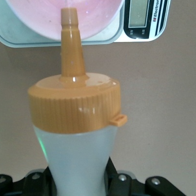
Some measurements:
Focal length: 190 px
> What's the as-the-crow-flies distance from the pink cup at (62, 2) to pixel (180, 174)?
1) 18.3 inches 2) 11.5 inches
1
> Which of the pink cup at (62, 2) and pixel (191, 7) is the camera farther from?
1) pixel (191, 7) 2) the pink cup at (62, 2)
1
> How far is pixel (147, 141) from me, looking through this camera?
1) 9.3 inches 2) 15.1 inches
2
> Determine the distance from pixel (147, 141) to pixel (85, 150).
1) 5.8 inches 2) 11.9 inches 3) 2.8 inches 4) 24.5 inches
2
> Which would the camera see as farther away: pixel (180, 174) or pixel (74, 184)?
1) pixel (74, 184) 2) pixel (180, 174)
2
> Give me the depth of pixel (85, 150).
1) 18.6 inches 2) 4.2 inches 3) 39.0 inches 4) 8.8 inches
2
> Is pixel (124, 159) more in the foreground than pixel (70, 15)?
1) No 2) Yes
1
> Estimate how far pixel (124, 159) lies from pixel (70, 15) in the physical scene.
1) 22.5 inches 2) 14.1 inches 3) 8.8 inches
2
